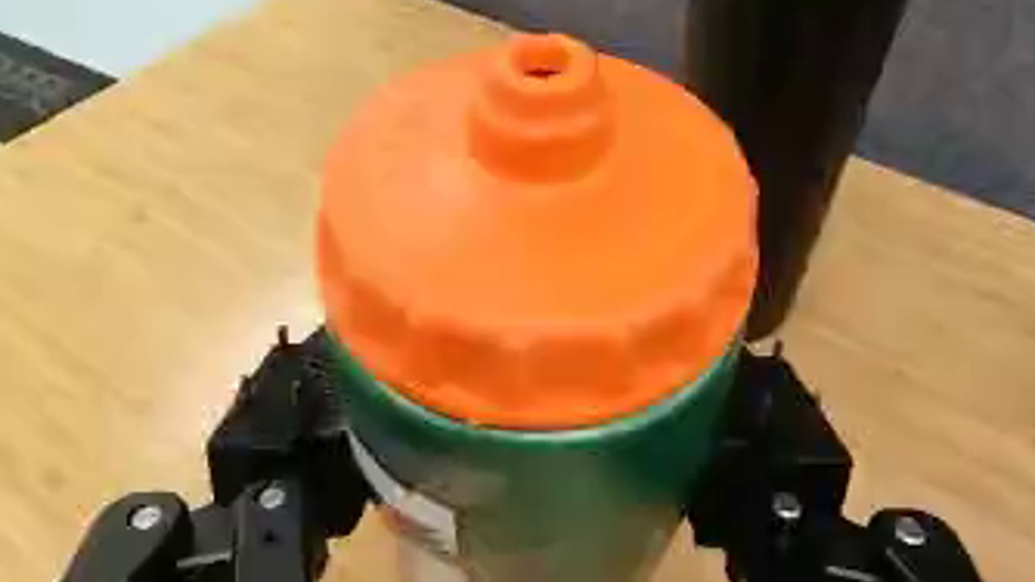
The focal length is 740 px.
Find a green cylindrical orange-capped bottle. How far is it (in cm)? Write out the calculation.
Location: (537, 205)
Opposite edges: (339, 377), (729, 377)
Apparent size = 729 - 339 = 390 px
True size ~ 5.5 cm
Distance from the camera = focal length * true size / apparent size = 740 * 5.5 / 390 = 10.4 cm
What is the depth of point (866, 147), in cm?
46.9
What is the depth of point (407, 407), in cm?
9.8
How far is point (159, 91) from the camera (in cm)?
48.5
